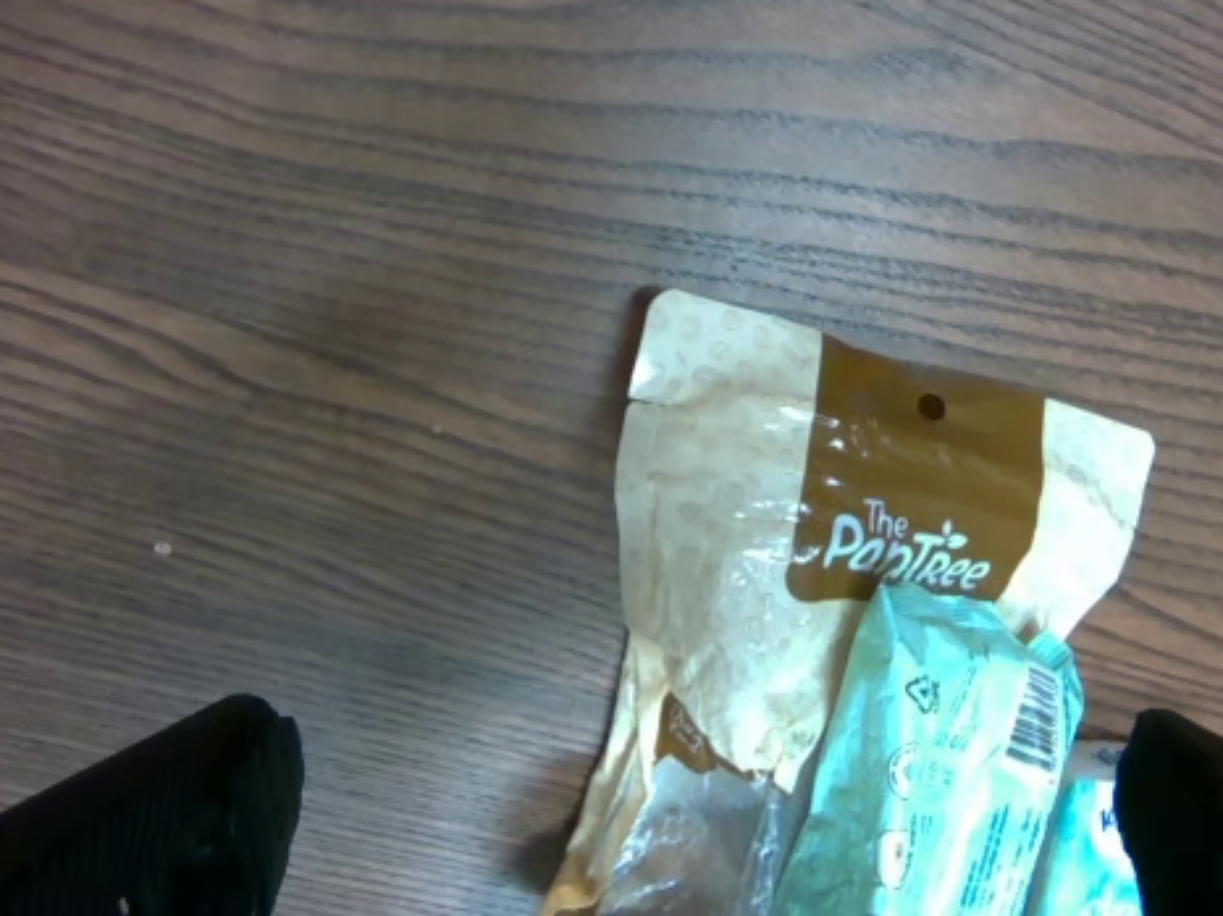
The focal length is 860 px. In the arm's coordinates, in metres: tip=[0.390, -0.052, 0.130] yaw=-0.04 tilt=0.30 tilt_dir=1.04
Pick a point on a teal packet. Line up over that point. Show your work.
Teal packet: at (956, 715)
Spot straight below the gripper: (630, 504)
Error right in the image ~ 0.076 m
Error up in the image ~ -0.048 m
Image right, in the arm's axes = (cos(yaw), sin(yaw)) = (cos(-0.04), sin(-0.04)) = (0.999, -0.040)
Image up, in the arm's axes = (-sin(yaw), cos(yaw)) = (0.040, 0.999)
Move = error right * image right + error up * image up = 0.076 * (0.999, -0.040) + (-0.048) * (0.040, 0.999) = (0.074, -0.051) m
Target = tip + move = (0.390, -0.052) + (0.074, -0.051) = (0.464, -0.103) m
Length of the move = sqrt(0.074**2 + (-0.051)**2) = 0.090 m
Lined up already (within 0.02 m)? 0.090 >= 0.02, so no
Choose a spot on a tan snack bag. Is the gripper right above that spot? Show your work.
Tan snack bag: at (835, 468)
Spot straight below the gripper: (630, 504)
Error right in the image ~ 0.048 m
Error up in the image ~ 0.009 m
Image right, in the arm's axes = (cos(yaw), sin(yaw)) = (cos(-0.04), sin(-0.04)) = (0.999, -0.040)
Image up, in the arm's axes = (-sin(yaw), cos(yaw)) = (0.040, 0.999)
Move = error right * image right + error up * image up = 0.048 * (0.999, -0.040) + 0.009 * (0.040, 0.999) = (0.048, 0.007) m
Target = tip + move = (0.390, -0.052) + (0.048, 0.007) = (0.438, -0.045) m
Length of the move = sqrt(0.048**2 + 0.007**2) = 0.049 m
Lined up (within 0.02 m)? 0.049 >= 0.02, so no
